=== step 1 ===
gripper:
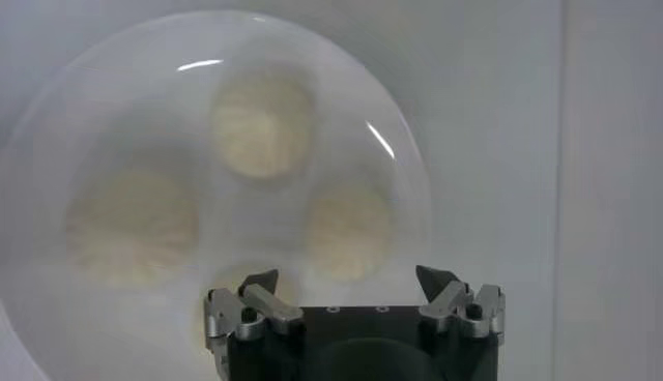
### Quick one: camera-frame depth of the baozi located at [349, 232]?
30.2 centimetres

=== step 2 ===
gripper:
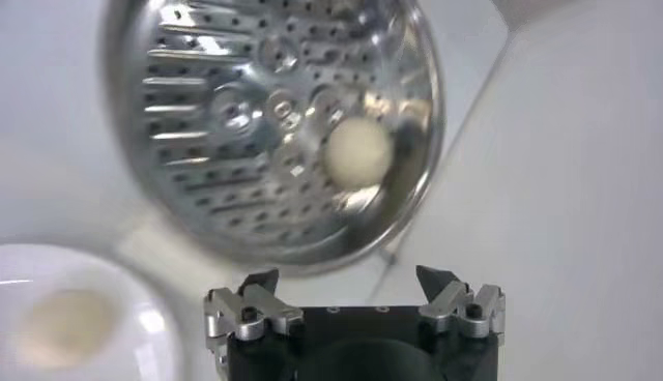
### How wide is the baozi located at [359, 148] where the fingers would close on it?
6.9 centimetres

